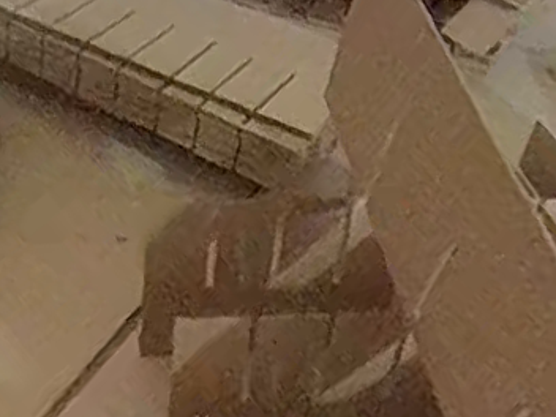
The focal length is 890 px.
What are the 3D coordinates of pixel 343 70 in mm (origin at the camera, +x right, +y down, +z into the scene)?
(36, -75, 480)

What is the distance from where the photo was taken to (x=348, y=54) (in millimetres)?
475

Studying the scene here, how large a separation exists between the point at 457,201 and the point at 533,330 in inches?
2.87

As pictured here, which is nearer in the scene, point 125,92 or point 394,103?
point 394,103

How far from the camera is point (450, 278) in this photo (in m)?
0.440

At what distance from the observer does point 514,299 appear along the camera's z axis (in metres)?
0.441

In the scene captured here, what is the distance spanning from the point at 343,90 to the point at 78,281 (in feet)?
0.782

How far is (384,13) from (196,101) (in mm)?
210

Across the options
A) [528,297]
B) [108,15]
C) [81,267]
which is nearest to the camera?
[528,297]

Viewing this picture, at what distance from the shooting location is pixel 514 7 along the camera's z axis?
724mm

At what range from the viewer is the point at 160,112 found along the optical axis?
623 millimetres

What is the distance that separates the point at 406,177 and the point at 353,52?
7.4 centimetres

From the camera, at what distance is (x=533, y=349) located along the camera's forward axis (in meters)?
0.440

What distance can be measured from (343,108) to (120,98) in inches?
8.15

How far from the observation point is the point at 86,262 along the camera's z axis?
0.603m

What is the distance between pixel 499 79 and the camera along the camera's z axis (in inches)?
31.53

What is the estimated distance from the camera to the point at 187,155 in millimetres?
628

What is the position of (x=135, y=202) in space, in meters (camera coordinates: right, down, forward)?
(-0.101, -0.004, 0.624)

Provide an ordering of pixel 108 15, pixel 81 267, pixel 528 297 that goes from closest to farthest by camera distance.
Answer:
pixel 528 297
pixel 81 267
pixel 108 15

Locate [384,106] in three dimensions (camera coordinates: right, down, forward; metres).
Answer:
(0.055, -0.053, 0.459)

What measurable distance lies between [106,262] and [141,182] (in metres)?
0.063

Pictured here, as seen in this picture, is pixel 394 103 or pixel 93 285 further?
pixel 93 285
